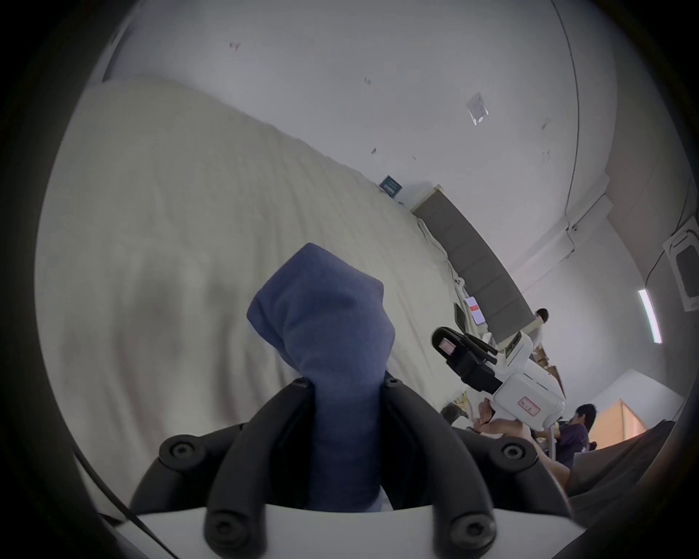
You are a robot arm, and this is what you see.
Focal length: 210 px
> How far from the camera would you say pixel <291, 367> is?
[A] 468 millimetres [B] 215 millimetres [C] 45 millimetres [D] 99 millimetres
[B]
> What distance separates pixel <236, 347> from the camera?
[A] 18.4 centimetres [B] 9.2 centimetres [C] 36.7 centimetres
[A]
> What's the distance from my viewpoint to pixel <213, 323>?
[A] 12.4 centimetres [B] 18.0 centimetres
[B]
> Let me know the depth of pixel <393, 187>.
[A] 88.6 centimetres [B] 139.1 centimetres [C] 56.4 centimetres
[B]
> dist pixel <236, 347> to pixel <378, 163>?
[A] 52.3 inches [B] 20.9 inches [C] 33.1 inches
[A]
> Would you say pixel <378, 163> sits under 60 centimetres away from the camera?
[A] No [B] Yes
[A]
